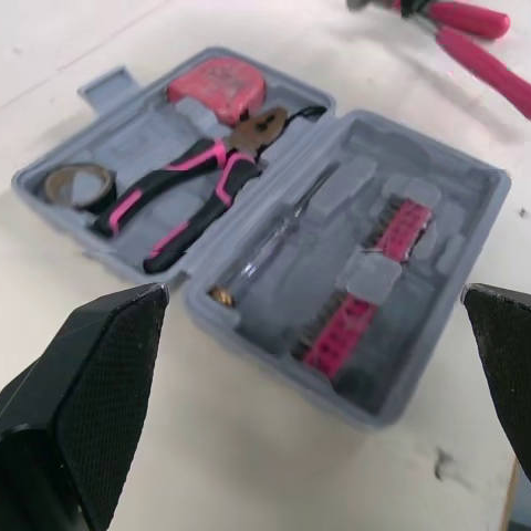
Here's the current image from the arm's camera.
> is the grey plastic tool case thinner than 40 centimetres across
yes
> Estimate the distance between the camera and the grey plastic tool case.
28.9 centimetres
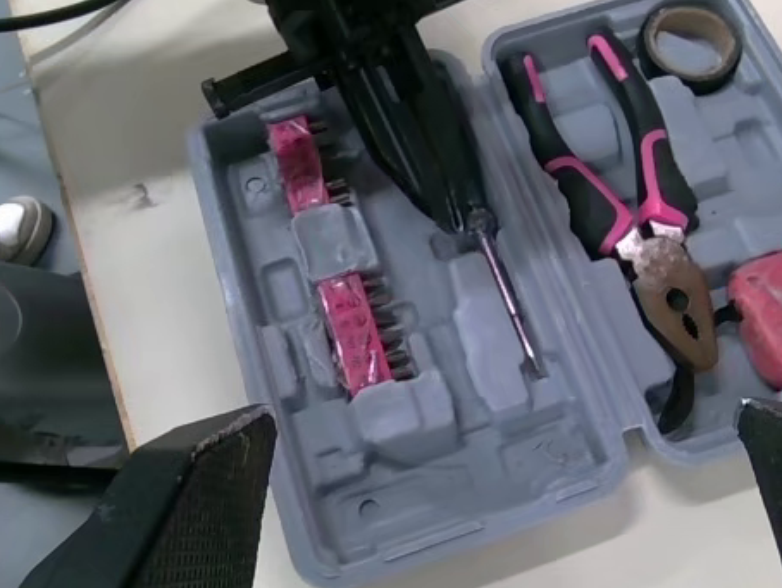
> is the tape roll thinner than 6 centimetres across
yes
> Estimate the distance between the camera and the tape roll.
29.6 centimetres
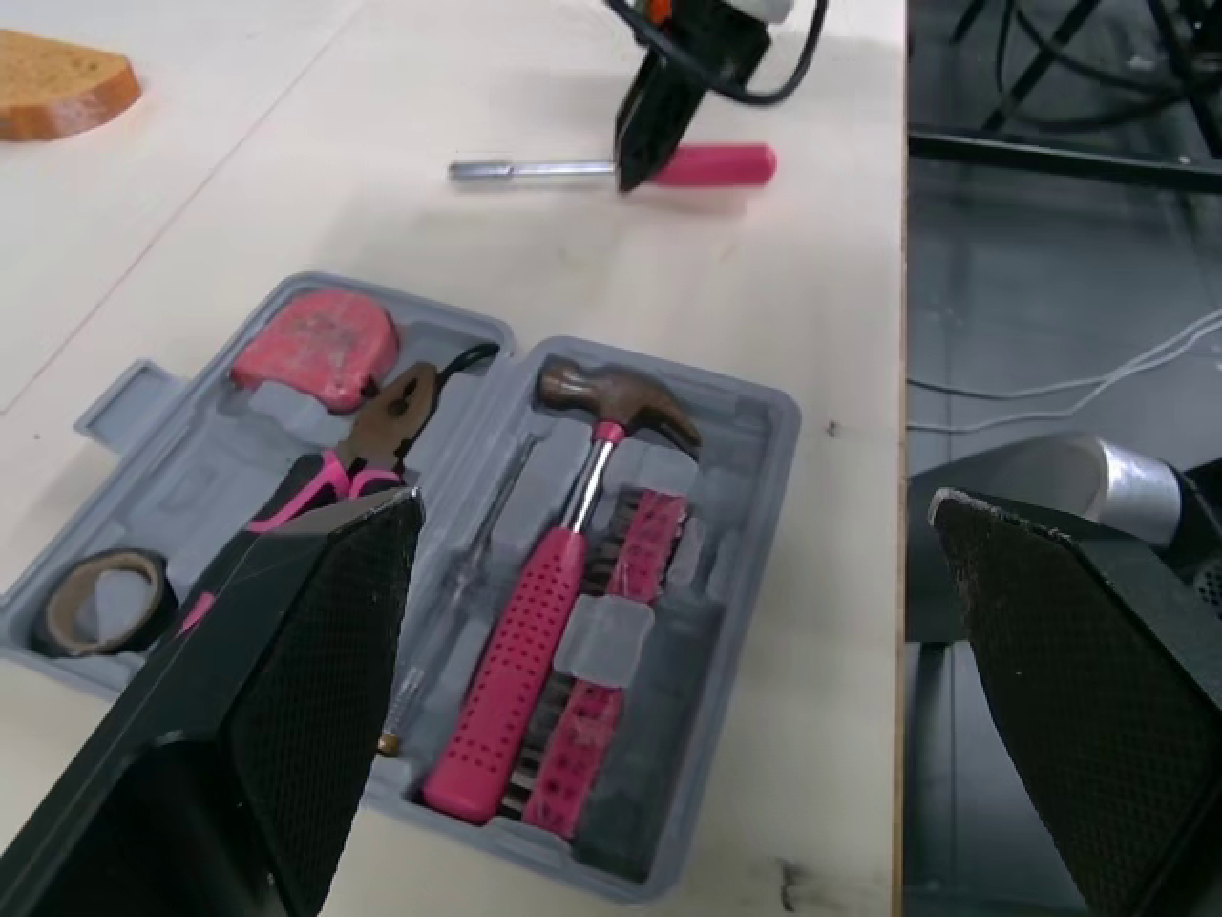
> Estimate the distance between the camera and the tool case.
30.2 centimetres
